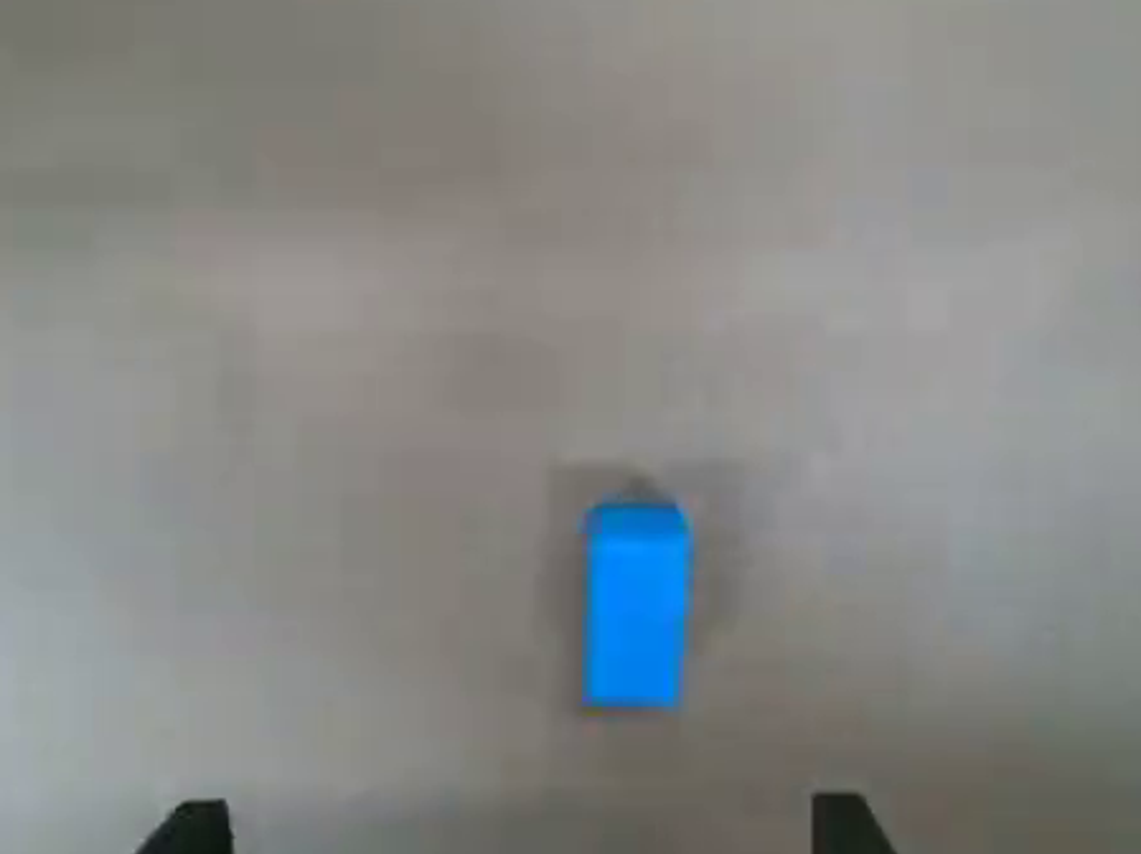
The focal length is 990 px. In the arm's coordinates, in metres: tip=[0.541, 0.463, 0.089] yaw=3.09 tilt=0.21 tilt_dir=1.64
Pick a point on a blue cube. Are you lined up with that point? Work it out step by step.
Blue cube: pixel (636, 601)
Where the gripper would land: (541, 582)
Offset right in the picture: about 0.021 m
Offset up in the picture: about 0.006 m
Picture right, in the arm's axes = (cos(yaw), sin(yaw)) = (cos(3.09), sin(3.09)) = (-0.999, 0.052)
Picture up, in the arm's axes = (-sin(yaw), cos(yaw)) = (-0.052, -0.999)
Move = offset right * picture right + offset up * picture up = 0.021 * (-0.999, 0.052) + 0.006 * (-0.052, -0.999) = (-0.021, -0.005) m
New position = tip + move = (0.541, 0.463) + (-0.021, -0.005) = (0.520, 0.458) m
Distance to move = sqrt((-0.021)^2 + (-0.005)^2) = 0.022 m
Lined up (within 0.02 m)? 0.022 >= 0.02, so no
